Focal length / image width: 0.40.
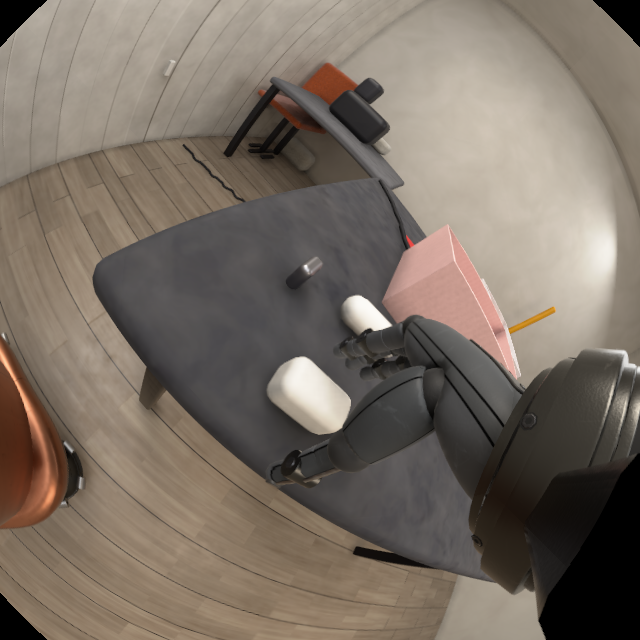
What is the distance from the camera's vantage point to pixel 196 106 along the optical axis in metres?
1.018

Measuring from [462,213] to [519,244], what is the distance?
0.569 meters

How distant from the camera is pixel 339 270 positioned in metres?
0.312

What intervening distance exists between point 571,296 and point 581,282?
0.172m

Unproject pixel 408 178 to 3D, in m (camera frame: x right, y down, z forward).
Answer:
(0.715, -1.143, 1.742)

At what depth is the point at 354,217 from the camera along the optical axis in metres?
0.425

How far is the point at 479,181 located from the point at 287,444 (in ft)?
7.131

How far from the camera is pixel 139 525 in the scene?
0.438 m

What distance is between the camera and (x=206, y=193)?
45.95 inches

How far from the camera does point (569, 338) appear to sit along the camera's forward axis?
167.1 cm

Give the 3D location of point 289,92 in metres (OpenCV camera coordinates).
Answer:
(-0.170, -1.269, 1.003)

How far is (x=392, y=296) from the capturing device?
0.340 metres

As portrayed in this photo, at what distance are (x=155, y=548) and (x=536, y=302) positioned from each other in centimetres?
293.9

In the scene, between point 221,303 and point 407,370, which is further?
point 221,303

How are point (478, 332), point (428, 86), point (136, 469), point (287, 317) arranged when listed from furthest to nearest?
point (428, 86) → point (136, 469) → point (478, 332) → point (287, 317)

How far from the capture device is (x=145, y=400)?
0.542m

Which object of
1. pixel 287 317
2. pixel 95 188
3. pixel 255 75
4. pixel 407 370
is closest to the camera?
pixel 407 370

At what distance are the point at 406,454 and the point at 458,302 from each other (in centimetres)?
20.3

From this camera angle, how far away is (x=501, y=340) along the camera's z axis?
48.9 centimetres

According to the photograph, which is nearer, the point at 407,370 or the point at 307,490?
the point at 407,370

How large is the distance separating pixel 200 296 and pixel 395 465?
25.1 centimetres

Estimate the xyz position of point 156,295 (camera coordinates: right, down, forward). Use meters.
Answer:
(-0.111, -0.017, 0.147)

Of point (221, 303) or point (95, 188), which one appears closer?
point (221, 303)
